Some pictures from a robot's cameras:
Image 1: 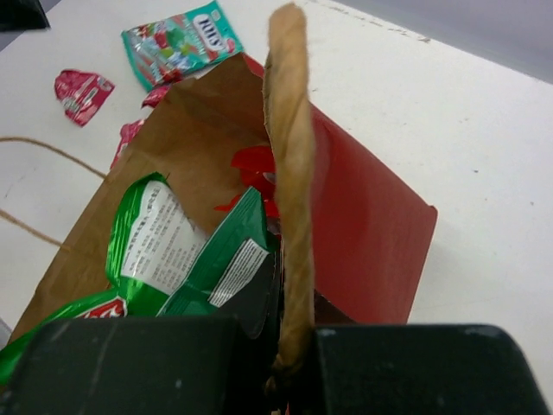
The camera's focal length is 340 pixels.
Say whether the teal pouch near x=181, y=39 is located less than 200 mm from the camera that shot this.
no
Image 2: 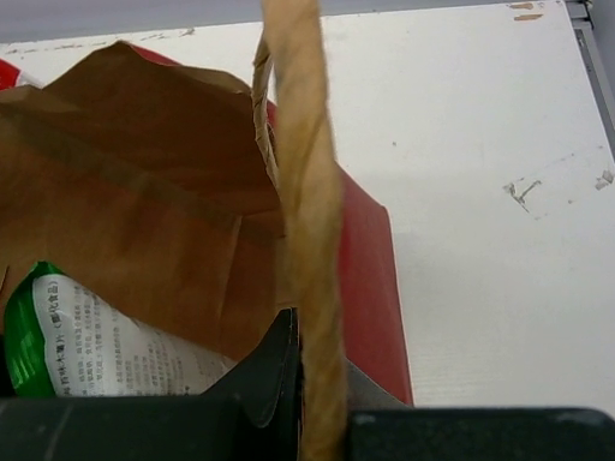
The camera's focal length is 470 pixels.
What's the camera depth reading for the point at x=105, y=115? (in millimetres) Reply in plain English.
Depth: 244 mm.
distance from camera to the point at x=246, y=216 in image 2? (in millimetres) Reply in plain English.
About 393 mm.
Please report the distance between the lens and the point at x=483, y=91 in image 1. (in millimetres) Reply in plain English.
Around 487 mm.
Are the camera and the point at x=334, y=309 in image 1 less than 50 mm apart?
no
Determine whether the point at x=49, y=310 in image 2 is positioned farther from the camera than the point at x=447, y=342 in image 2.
no
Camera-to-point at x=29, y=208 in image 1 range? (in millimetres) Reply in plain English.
Roughly 492 mm from the viewpoint.
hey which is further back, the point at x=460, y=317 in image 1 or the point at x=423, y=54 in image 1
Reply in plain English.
Farther: the point at x=423, y=54 in image 1
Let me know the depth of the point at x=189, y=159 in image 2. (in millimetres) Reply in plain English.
Looks like 294 mm.
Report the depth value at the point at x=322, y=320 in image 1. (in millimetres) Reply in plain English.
Maybe 80 mm.
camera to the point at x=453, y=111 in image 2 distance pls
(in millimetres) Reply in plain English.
The camera is 504 mm from the point at x=453, y=111 in image 2.
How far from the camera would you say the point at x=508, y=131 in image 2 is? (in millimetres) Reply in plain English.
Maybe 487 mm.
